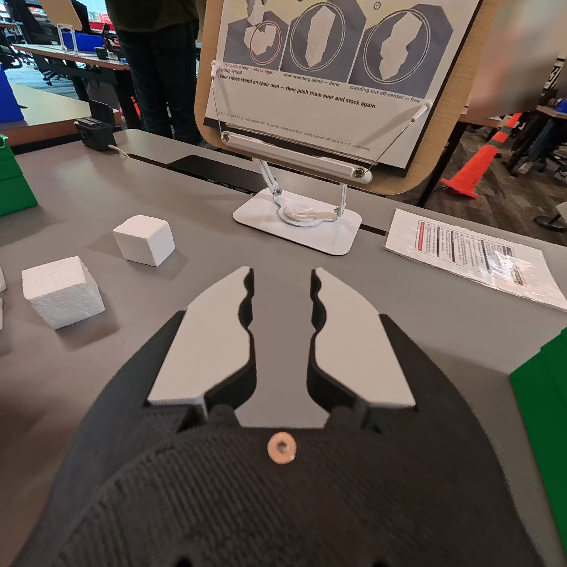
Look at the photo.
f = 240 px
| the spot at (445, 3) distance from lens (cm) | 23.1 |
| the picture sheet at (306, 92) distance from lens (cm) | 28.8 |
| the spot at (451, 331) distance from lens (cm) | 31.1 |
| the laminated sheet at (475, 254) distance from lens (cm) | 44.2 |
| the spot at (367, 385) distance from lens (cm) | 6.8 |
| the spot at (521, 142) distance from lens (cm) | 355.8 |
